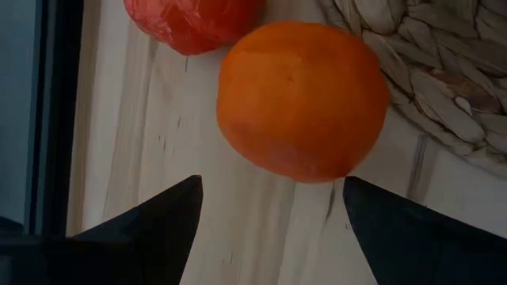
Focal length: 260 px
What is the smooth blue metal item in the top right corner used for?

The item in the top right corner is not smooth blue metal but a braided, straw-coloured woven piece.

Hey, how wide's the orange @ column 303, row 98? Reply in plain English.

The orange @ column 303, row 98 measures 0.068 meters across.

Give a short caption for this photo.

Gripper approaching an orange rounded item

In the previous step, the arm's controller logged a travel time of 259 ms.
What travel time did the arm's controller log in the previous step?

259 ms

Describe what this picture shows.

Two dark gripper fingers point toward a shiny orange rounded item on a pale wooden surface, with a red item, a woven piece and a dark edge nearby.

